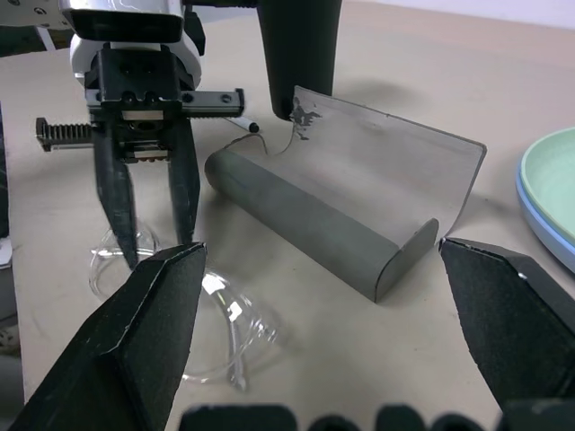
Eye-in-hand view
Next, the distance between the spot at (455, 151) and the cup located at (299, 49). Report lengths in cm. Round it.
The distance is about 15 cm.

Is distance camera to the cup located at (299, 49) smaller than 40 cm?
Yes

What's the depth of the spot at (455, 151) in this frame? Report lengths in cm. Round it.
Around 19 cm.

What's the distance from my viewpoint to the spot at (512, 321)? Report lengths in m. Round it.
Looks like 0.07 m.

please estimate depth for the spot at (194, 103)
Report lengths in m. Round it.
0.18 m, roughly.

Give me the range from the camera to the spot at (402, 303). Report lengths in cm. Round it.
Maybe 18 cm.

